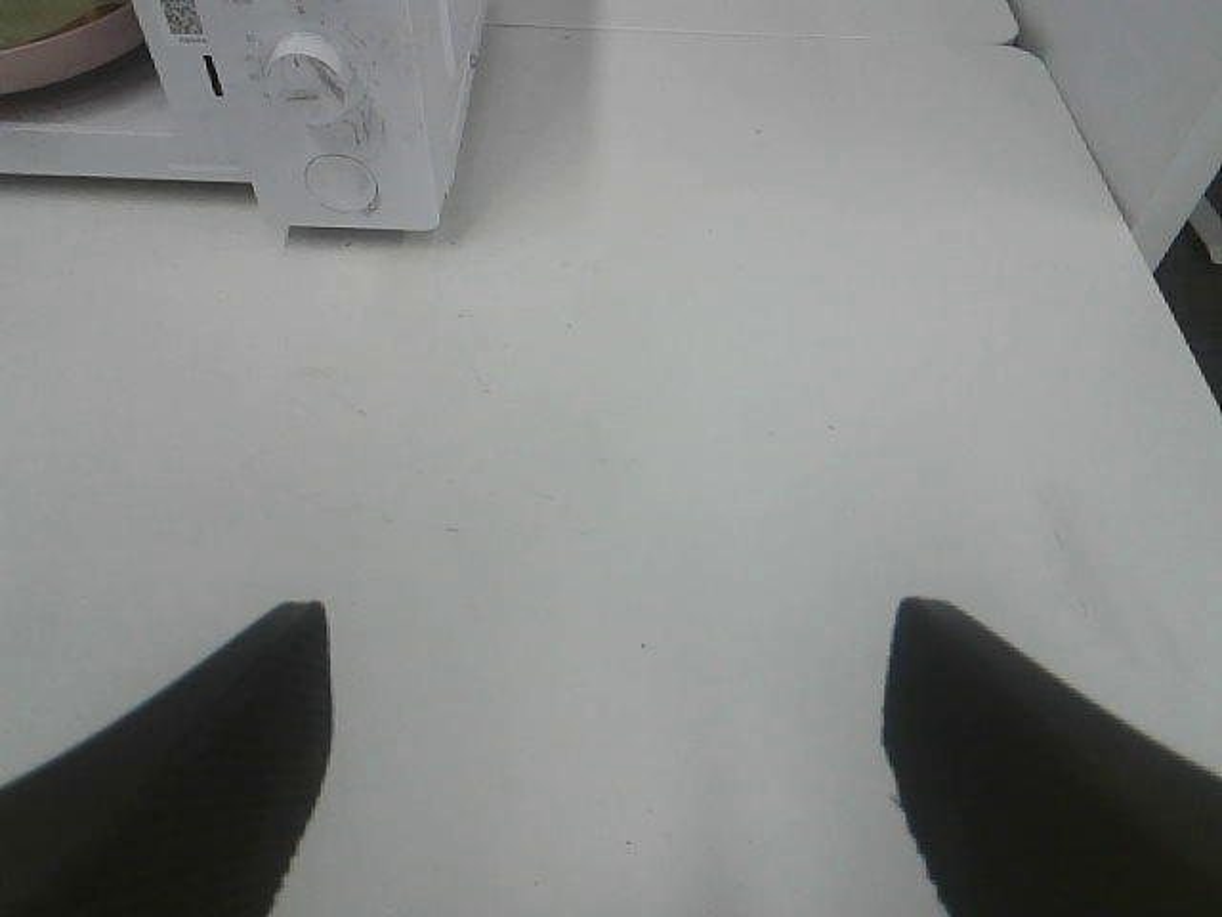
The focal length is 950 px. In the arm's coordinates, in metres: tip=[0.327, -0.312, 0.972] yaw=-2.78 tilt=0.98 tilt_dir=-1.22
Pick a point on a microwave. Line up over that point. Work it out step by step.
Microwave: at (325, 104)
Spot straight below the gripper: below the picture
Gap right in the picture: about -0.120 m
Gap up in the picture: about 0.328 m
Picture right, in the arm's axes = (cos(yaw), sin(yaw)) = (cos(-2.78), sin(-2.78)) = (-0.935, -0.354)
Picture up, in the arm's axes = (-sin(yaw), cos(yaw)) = (0.354, -0.935)
Move = gap right * picture right + gap up * picture up = -0.120 * (-0.935, -0.354) + 0.328 * (0.354, -0.935) = (0.228, -0.264) m
Goal = tip + move = (0.327, -0.312) + (0.228, -0.264) = (0.555, -0.576) m
Length of the move = sqrt(0.228^2 + (-0.264)^2) = 0.349 m
Lined up to begin with (within 0.02 m)? 0.349 >= 0.02, so no
